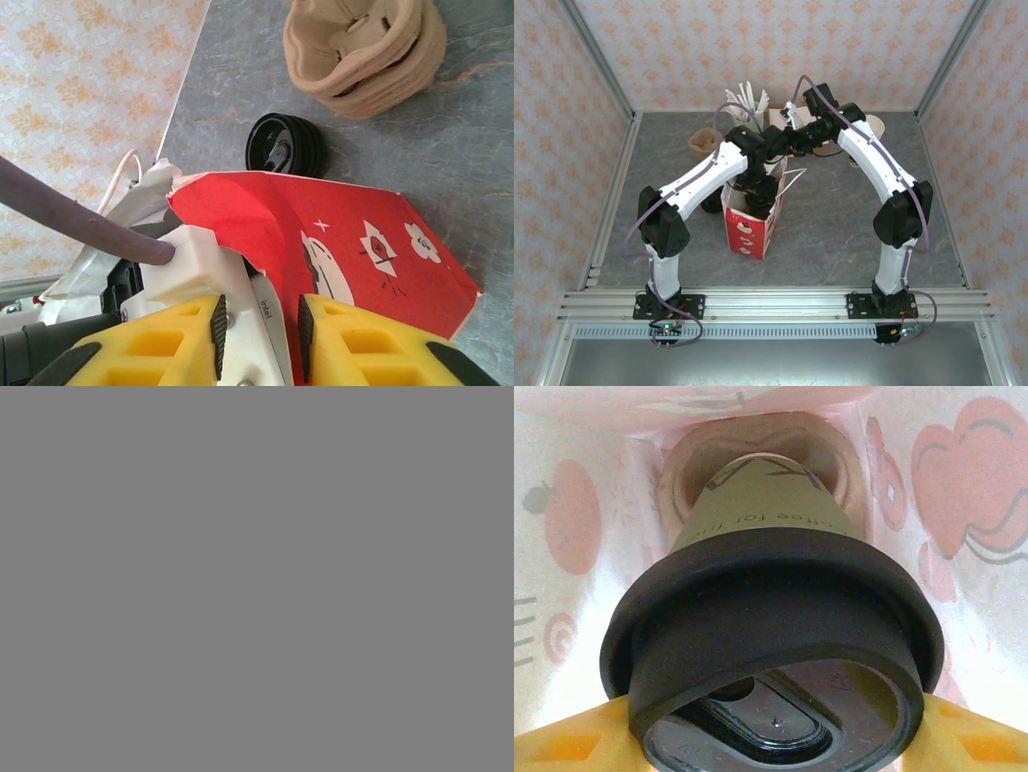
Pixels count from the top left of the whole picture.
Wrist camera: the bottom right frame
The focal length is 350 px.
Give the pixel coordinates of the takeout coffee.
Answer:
(766, 576)

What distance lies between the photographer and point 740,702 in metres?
0.081

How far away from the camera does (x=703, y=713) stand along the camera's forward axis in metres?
0.080

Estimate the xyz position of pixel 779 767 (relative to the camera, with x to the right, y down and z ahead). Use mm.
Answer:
(2, 52, 93)

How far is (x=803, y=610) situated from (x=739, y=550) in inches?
0.71

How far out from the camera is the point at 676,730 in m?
0.079

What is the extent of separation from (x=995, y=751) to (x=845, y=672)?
1.33 inches

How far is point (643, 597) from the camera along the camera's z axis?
0.074m

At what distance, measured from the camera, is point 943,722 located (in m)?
0.074

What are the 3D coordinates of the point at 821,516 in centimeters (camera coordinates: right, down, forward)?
(1.4, -1.8, 9.7)

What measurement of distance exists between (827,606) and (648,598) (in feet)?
0.124

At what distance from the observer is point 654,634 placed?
75mm

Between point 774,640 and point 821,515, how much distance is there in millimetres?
47

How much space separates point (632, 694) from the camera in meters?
0.073

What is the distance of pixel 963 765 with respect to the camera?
0.062 metres
